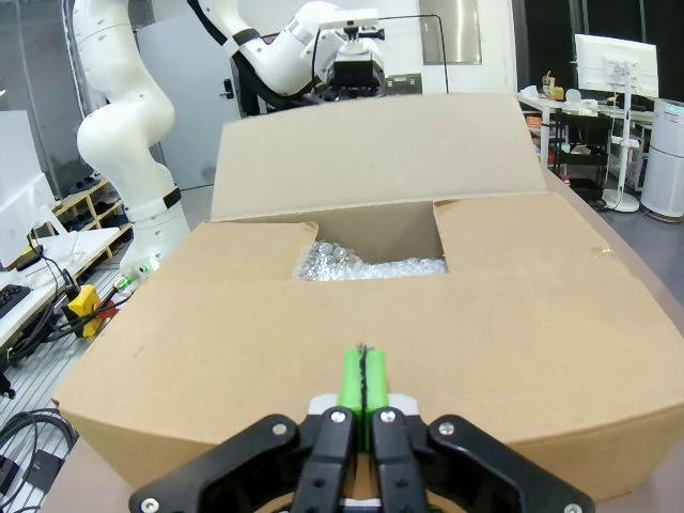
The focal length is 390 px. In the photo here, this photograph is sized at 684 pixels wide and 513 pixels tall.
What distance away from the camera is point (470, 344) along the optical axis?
175mm

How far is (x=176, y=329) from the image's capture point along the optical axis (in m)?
0.214

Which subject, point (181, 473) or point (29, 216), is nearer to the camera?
point (181, 473)

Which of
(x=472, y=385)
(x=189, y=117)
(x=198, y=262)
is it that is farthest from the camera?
(x=189, y=117)

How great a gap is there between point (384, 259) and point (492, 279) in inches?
6.64

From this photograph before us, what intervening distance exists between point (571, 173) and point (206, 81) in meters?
3.486

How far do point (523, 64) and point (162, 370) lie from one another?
4283 mm

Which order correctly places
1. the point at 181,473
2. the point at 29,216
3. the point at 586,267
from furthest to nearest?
the point at 29,216, the point at 586,267, the point at 181,473

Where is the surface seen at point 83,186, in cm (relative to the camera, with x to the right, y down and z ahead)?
(-213.7, -65.7, 260.1)

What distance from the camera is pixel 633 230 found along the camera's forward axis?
205.3 cm

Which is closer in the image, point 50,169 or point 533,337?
point 533,337

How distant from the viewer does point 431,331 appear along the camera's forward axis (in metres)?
0.188

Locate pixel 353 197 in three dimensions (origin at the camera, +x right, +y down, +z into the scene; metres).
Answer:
(0.011, -0.066, 0.360)

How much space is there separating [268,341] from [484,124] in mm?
308

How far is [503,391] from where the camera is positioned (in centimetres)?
14.7

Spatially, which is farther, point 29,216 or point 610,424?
point 29,216

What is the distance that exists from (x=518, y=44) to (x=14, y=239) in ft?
14.006

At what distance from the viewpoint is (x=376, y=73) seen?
46.0cm

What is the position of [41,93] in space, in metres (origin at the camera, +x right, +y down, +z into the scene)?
(-2.421, -1.386, 2.137)

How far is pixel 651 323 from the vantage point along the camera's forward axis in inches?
6.28

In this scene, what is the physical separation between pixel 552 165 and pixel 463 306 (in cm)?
284.8

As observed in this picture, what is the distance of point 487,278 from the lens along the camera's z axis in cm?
21.9

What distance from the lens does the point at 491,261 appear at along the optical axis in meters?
0.238
